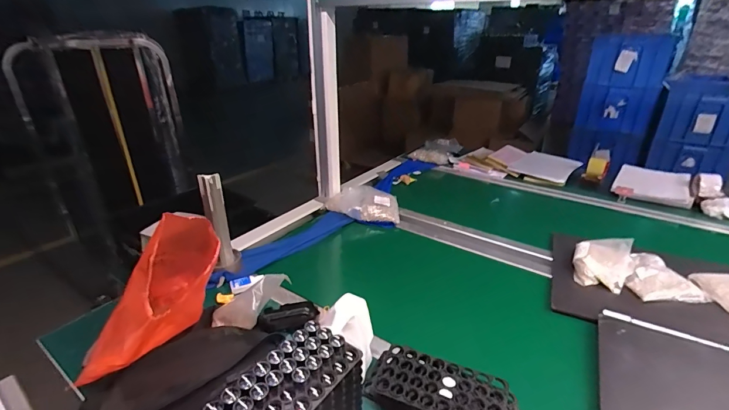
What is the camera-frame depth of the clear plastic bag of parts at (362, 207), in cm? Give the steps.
Opposite edges: (325, 202), (398, 208)
Actual span across the view ≈ 24.2 cm
Apparent span = √((398 - 325)² + (208 - 202)²) = 73 px
Focal length ≈ 370 px
Depth = focal length × actual span / apparent span = 370 × 24.2 / 73 = 122.7 cm
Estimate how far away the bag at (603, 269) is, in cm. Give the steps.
Opposite edges: (573, 265), (634, 265)
Actual span across the view ≈ 14.9 cm
Apparent span = 634 - 573 = 61 px
Depth = focal length × actual span / apparent span = 370 × 14.9 / 61 = 90.4 cm
